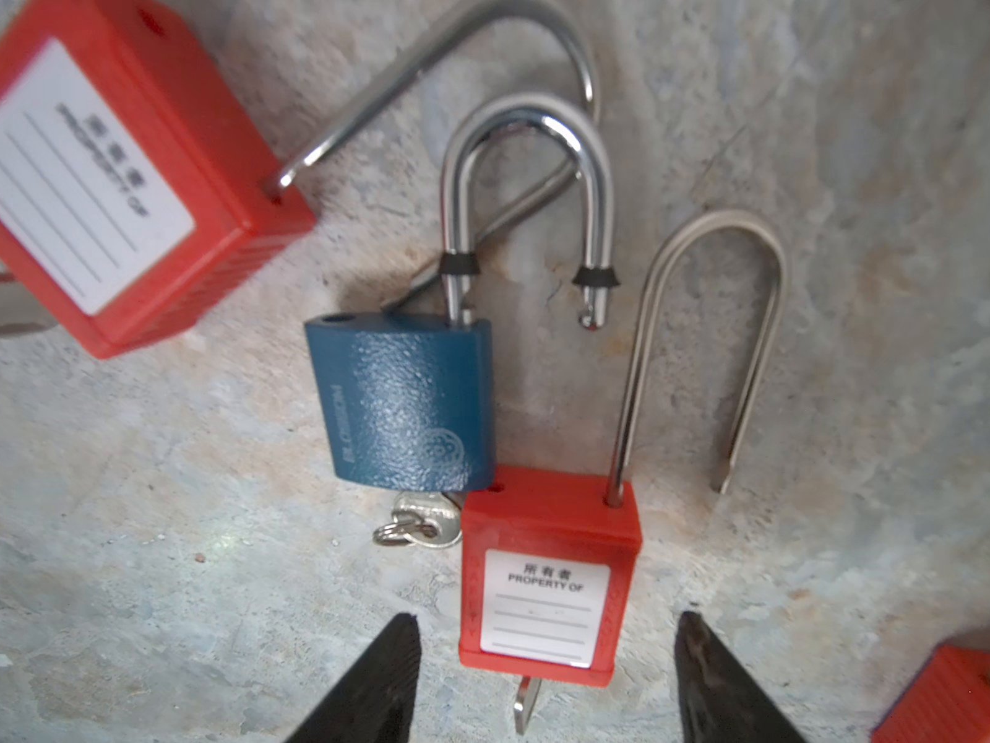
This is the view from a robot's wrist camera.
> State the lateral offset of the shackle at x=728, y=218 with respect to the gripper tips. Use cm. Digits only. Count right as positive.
+3.7
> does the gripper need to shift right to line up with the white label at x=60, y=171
No.
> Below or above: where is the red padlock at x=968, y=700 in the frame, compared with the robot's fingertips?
Below.
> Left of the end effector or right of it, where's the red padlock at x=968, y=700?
right
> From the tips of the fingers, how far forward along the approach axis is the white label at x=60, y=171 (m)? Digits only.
0.015
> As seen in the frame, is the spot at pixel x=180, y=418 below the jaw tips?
No.
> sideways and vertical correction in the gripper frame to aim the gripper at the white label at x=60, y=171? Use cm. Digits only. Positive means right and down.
-7.5, -8.8
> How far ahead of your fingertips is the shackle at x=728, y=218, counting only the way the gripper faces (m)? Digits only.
0.020
